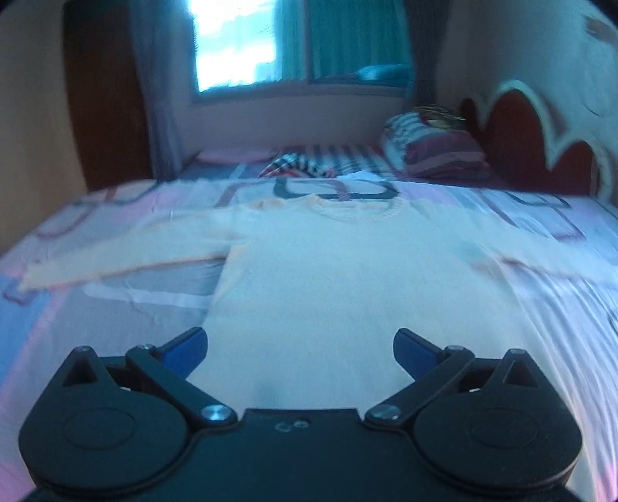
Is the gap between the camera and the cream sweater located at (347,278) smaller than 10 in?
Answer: no
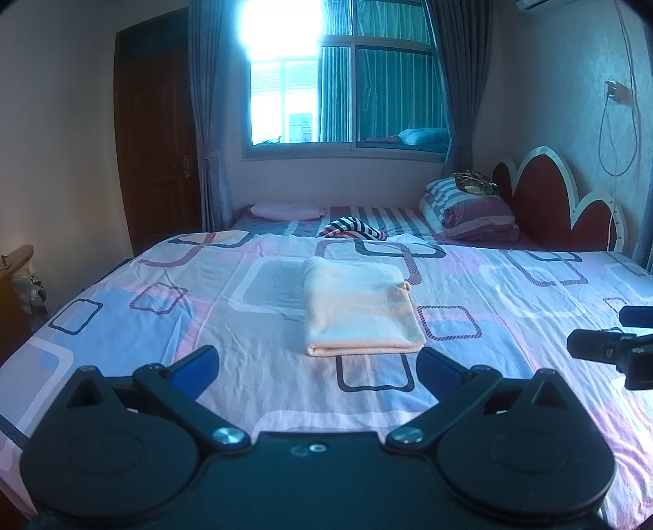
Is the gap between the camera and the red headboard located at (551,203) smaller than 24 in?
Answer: no
